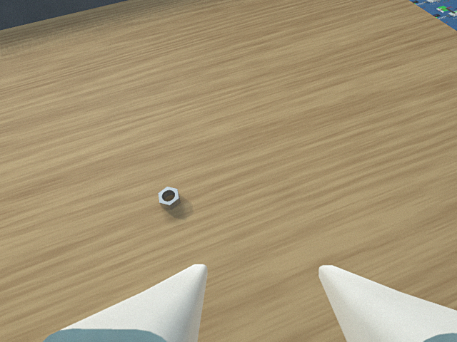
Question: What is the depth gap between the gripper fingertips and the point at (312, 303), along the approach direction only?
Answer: About 0.050m.

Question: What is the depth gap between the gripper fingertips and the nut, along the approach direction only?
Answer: About 0.099m.

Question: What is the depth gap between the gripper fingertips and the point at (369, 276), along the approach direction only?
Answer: About 0.059m.

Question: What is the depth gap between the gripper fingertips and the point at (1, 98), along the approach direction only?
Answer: About 0.181m.

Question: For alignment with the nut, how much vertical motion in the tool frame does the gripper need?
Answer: 0.006m up.

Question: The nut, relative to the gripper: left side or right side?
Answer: Left.

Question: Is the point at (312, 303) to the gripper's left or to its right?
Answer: Right.

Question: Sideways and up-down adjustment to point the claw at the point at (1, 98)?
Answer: 0.226m to the left; 0.076m up.

